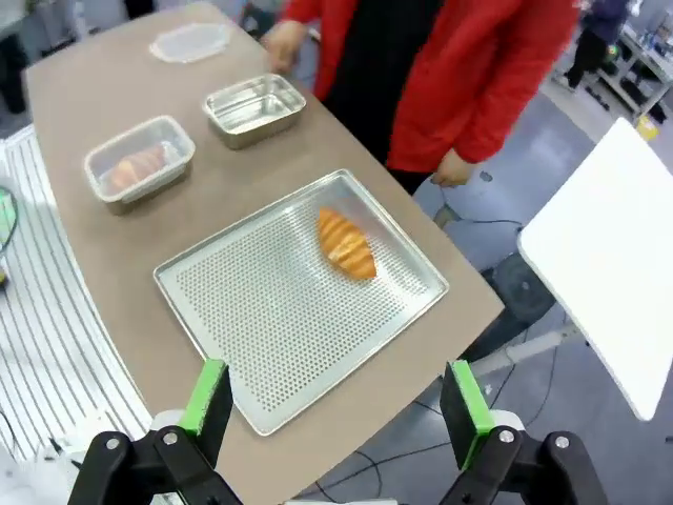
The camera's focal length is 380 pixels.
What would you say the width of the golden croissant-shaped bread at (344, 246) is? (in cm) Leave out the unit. 7.1
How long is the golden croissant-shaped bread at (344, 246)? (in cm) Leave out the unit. 13.5
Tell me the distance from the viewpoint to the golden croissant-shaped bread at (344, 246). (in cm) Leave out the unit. 61.2
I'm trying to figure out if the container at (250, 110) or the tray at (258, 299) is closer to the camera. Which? tray
